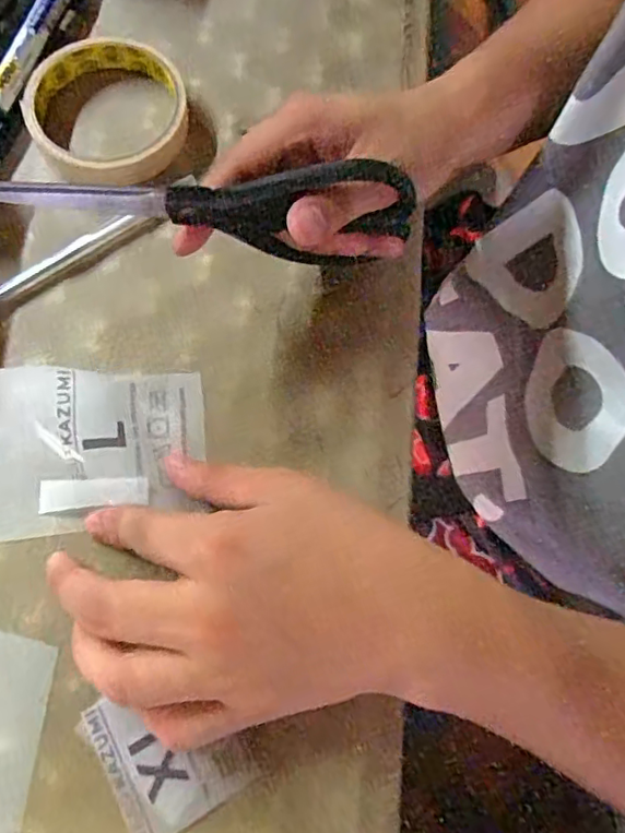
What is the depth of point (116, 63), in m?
0.334
